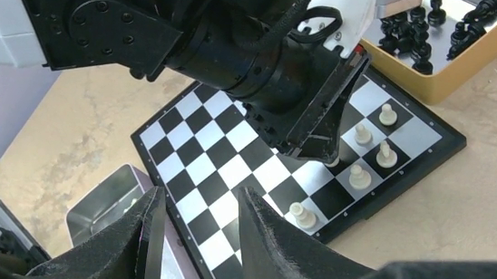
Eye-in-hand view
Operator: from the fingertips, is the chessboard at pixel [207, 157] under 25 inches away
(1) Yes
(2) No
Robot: (1)
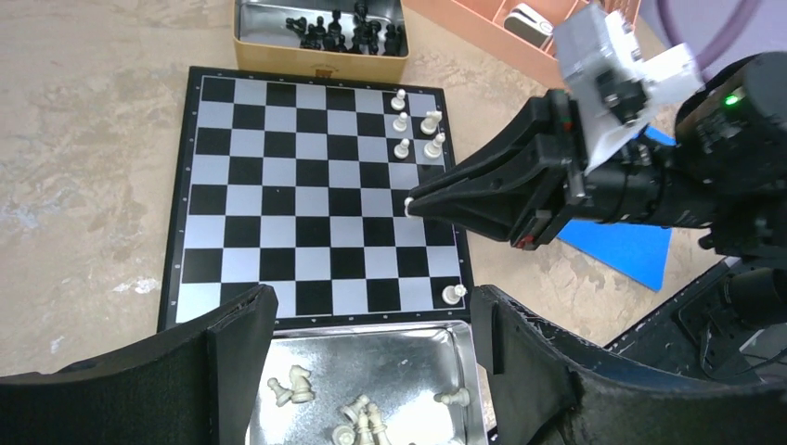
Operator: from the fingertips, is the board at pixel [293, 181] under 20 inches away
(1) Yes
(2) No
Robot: (1)
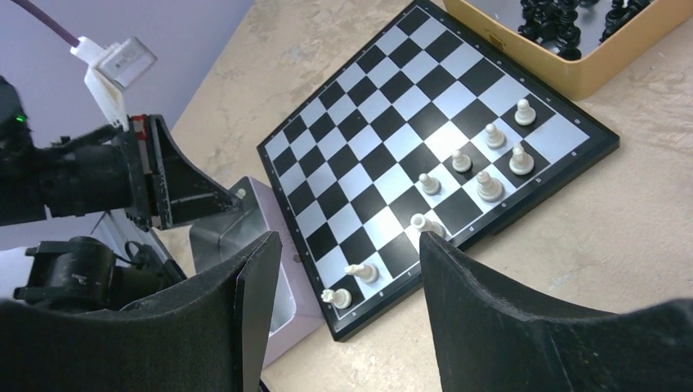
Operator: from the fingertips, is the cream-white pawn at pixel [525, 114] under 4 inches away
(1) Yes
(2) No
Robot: (2)
